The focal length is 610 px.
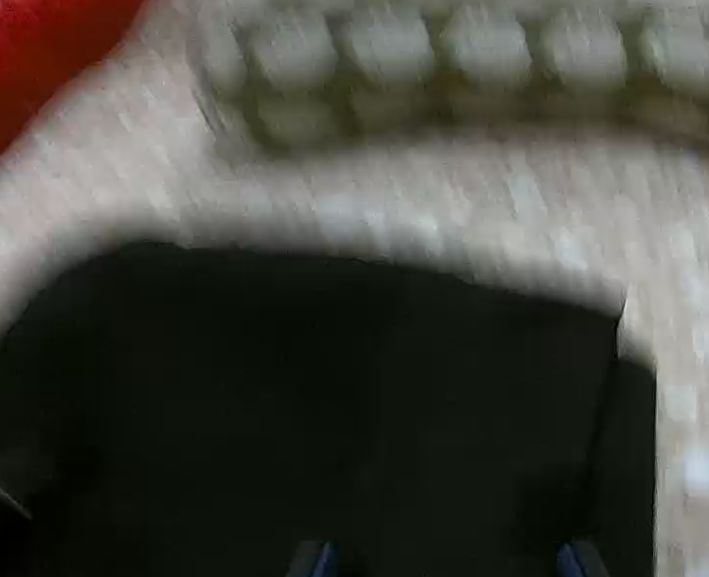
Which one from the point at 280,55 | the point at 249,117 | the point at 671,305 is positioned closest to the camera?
the point at 671,305

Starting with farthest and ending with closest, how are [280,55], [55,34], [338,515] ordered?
[55,34] > [280,55] > [338,515]

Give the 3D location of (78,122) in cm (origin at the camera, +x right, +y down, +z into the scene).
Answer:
(-23.9, -15.1, 47.4)

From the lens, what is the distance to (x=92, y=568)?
126mm

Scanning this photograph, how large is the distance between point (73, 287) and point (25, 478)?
71mm

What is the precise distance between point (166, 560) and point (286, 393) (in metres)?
0.051

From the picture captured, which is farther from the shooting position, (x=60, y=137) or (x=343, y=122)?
(x=60, y=137)

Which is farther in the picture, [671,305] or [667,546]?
[671,305]

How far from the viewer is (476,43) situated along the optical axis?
0.960 ft

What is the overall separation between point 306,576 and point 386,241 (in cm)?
18.9

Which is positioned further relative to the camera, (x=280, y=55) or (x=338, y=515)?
(x=280, y=55)

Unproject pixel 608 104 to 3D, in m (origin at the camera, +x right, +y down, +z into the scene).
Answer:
(0.131, -0.104, 0.297)

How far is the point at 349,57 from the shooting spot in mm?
305

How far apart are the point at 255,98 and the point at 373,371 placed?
23.2cm

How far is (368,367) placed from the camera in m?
0.148

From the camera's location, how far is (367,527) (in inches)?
4.71

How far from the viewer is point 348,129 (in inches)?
13.53

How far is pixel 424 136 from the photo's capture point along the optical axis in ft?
1.145

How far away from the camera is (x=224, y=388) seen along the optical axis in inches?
6.07

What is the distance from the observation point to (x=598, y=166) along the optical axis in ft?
0.974

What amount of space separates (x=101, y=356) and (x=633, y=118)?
0.283m

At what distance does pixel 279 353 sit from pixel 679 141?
0.886 feet

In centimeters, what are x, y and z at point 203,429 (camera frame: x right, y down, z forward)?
(-3.9, 3.4, 14.7)
